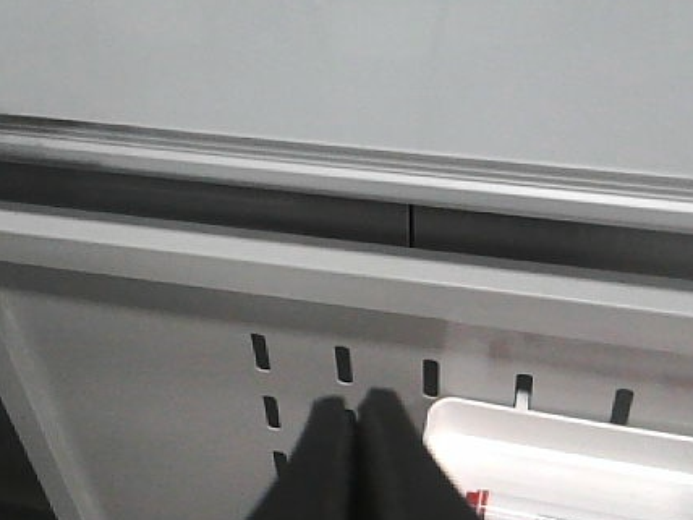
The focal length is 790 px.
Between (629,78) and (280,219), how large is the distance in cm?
14.5

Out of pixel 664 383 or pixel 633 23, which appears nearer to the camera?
pixel 633 23

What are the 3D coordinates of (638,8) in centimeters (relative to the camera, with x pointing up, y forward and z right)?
(7.3, 22.7, 8.5)

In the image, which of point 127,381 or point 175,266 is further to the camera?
point 127,381

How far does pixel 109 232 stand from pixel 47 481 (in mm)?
212

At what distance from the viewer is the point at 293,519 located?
8.0 cm

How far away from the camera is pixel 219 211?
0.327 metres

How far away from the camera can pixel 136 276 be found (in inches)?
13.57

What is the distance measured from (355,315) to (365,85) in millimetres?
113

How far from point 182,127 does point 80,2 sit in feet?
0.177

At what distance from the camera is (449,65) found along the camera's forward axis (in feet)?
0.830

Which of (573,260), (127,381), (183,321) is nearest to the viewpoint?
(573,260)

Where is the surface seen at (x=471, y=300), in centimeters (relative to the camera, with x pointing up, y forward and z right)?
(-1.6, 30.9, 4.9)

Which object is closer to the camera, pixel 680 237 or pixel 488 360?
pixel 680 237

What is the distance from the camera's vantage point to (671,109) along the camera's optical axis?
24.4 cm

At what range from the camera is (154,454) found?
0.447 metres

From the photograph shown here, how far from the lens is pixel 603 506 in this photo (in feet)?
1.091

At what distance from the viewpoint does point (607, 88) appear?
0.802ft

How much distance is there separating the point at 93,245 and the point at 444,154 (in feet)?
0.520

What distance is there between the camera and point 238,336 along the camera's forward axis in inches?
14.54

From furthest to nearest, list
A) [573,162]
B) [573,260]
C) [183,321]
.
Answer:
[183,321]
[573,260]
[573,162]

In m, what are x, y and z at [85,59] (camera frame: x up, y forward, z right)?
(0.072, 0.287, -0.094)

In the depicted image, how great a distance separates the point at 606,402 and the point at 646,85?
0.505 feet
